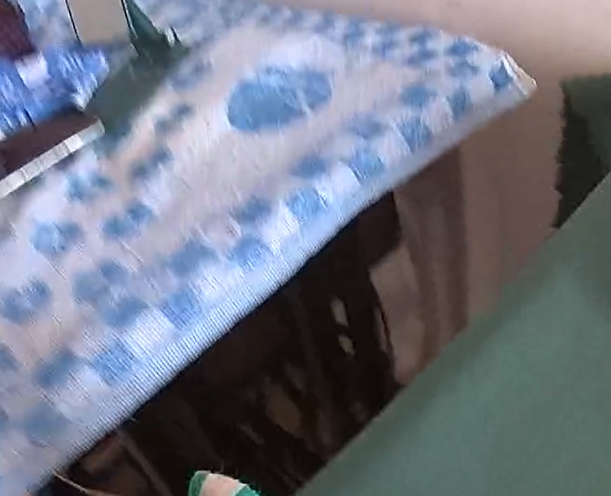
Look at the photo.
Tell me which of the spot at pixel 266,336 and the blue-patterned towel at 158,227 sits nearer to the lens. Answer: The blue-patterned towel at 158,227
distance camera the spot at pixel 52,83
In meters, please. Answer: 0.543 m
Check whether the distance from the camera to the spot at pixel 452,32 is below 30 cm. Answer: No
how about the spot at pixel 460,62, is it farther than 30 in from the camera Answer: No
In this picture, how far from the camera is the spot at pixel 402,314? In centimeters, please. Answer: 70.8 cm
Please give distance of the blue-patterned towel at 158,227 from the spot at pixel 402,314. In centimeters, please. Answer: 37.9 cm
